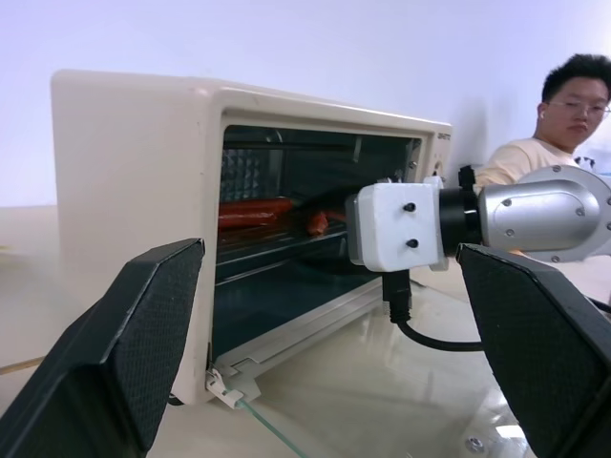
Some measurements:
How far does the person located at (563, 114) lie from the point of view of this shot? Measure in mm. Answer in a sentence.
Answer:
Measured from the camera, the person located at (563, 114) is 1029 millimeters away.
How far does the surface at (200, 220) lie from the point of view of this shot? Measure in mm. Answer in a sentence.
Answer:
Measured from the camera, the surface at (200, 220) is 186 millimeters away.
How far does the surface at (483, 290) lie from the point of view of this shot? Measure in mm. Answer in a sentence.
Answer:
Measured from the camera, the surface at (483, 290) is 90 millimeters away.
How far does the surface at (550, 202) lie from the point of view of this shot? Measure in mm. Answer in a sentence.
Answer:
Measured from the camera, the surface at (550, 202) is 218 millimeters away.
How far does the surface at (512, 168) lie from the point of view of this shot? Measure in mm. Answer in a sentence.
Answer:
Measured from the camera, the surface at (512, 168) is 1025 millimeters away.
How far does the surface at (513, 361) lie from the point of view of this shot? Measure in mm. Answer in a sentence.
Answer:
Measured from the camera, the surface at (513, 361) is 76 millimeters away.
